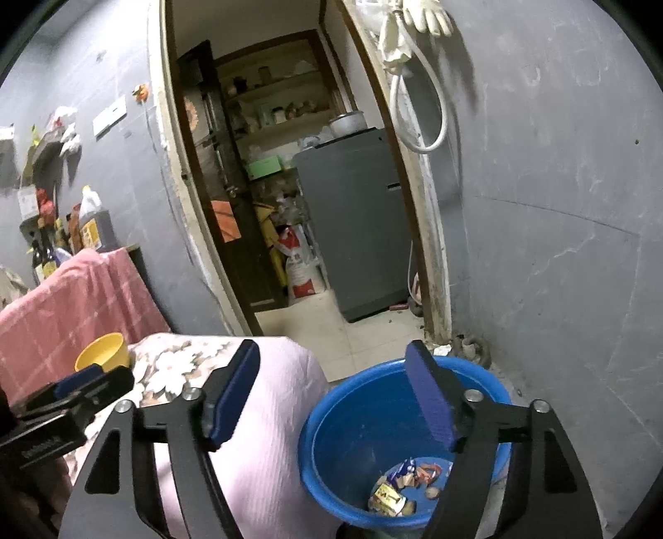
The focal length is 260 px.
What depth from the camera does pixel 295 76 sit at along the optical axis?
1.517 meters

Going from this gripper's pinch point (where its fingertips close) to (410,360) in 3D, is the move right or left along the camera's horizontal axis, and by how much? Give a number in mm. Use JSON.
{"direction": "right", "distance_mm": 36}

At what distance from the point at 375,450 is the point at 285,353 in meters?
0.258

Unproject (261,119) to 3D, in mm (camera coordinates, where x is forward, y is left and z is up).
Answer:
(1663, 522, 1214)

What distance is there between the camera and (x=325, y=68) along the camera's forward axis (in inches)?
58.19

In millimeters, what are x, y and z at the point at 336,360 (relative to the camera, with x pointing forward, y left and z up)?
(1054, -35, -358)

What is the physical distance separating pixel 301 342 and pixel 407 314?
544 mm

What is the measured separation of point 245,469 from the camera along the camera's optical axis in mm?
186

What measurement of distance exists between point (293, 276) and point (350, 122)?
3.341 ft

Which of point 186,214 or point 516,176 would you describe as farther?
point 186,214

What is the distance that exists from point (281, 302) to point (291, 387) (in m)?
1.381

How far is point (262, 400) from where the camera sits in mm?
275

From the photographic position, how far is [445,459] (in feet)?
1.242

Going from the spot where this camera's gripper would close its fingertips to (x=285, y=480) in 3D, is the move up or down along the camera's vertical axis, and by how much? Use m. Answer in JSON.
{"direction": "down", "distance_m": 0.169}

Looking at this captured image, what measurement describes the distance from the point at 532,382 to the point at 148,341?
3.224 feet

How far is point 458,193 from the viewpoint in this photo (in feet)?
2.300

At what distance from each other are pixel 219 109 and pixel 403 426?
1771 mm

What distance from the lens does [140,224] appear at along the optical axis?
2.161ft

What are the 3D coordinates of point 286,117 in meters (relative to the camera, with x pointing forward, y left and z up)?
(1.686, 0.329, 1.230)

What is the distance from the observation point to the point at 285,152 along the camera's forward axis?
181.5 cm

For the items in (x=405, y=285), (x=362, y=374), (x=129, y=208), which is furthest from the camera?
(x=405, y=285)

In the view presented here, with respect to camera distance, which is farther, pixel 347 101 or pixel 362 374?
pixel 347 101

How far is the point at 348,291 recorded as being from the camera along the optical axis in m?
1.212

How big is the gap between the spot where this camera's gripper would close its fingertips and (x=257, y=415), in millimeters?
190

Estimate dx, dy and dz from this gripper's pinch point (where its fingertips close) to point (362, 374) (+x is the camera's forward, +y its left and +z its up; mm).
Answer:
(247, -52, -116)

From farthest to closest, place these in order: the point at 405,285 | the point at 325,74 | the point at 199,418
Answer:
1. the point at 325,74
2. the point at 405,285
3. the point at 199,418

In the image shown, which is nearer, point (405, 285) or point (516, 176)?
point (516, 176)
